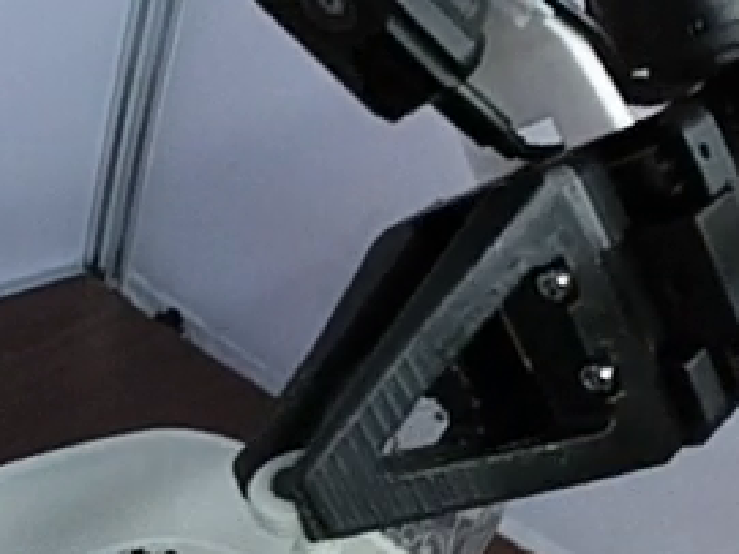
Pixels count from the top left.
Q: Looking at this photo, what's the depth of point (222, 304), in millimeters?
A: 767 mm
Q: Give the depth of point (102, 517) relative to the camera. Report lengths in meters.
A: 0.456 m
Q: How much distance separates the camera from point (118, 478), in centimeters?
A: 45.6 cm
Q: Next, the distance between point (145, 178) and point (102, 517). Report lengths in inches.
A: 15.6 in
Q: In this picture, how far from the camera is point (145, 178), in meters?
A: 0.785 m
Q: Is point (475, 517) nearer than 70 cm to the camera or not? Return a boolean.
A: true
